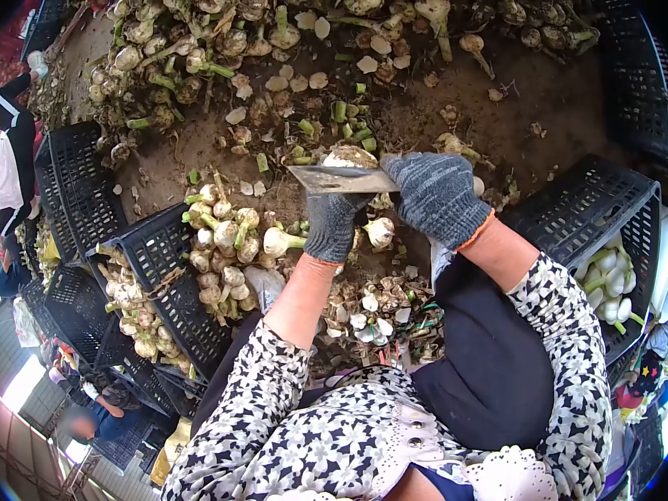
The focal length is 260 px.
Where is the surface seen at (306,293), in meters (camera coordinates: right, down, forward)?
(-0.031, 0.048, 0.282)

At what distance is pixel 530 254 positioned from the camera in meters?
0.198

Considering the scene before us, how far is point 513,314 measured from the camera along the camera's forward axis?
0.722ft

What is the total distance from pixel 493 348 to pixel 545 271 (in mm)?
92

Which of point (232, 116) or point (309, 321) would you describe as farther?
point (232, 116)

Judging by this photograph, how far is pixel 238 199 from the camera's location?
21.58 inches

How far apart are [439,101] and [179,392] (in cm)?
135.8

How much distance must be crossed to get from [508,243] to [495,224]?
0.074ft

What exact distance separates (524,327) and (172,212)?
0.687 m

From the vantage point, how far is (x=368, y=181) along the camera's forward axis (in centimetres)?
22.2

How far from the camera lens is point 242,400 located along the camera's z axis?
218 millimetres

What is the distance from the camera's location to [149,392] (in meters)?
1.085

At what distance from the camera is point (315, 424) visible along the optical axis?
7.85 inches

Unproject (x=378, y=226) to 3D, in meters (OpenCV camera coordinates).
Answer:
(0.081, -0.043, 0.458)

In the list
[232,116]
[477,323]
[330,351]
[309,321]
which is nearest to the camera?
[477,323]

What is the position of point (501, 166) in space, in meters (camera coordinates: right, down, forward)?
(0.331, -0.166, 0.407)

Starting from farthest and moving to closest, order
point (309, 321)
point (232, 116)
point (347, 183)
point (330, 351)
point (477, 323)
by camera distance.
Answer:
point (330, 351), point (232, 116), point (309, 321), point (477, 323), point (347, 183)

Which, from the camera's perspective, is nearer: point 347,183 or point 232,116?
point 347,183

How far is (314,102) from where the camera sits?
405 mm

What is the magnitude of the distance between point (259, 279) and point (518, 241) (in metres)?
0.523

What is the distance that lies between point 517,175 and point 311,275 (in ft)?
1.493

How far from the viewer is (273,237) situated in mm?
513
